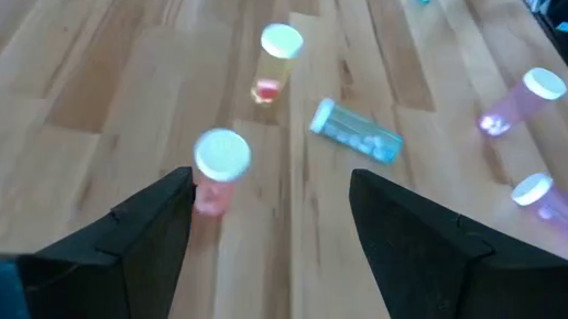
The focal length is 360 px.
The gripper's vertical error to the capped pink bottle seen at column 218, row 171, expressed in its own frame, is 25 mm down.
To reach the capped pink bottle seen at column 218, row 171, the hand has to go left.
